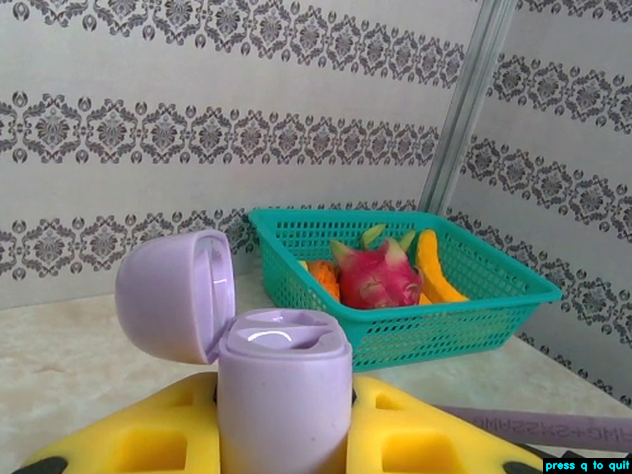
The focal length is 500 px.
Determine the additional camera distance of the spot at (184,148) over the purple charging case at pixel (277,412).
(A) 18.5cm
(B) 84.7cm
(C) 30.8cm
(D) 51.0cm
D
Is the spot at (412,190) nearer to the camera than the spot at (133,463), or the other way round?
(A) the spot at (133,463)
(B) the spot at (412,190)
A
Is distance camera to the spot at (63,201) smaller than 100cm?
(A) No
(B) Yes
B
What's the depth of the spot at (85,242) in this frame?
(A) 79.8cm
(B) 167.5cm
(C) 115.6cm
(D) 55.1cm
D
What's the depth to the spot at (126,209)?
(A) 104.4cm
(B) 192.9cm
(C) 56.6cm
C
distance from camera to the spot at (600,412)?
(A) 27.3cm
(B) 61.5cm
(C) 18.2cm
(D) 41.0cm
B
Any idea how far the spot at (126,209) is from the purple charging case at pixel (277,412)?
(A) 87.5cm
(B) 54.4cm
B
